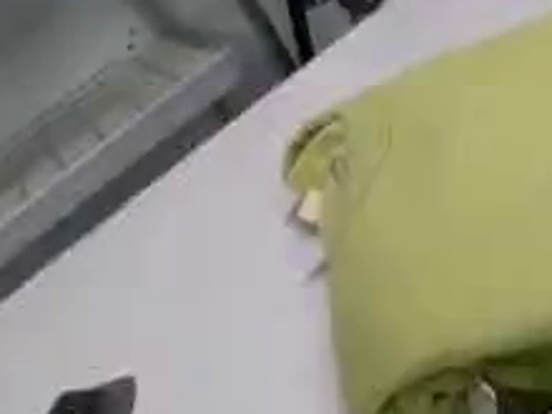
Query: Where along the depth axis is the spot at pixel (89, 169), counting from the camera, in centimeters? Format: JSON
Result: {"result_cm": 93.7}
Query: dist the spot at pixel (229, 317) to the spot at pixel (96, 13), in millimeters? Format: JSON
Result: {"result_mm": 1029}
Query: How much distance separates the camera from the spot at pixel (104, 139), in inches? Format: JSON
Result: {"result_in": 39.3}
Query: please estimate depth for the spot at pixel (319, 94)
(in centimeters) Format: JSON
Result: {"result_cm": 51.7}
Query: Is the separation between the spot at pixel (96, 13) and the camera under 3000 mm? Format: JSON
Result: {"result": true}
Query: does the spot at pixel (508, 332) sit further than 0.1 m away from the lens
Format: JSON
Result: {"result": true}
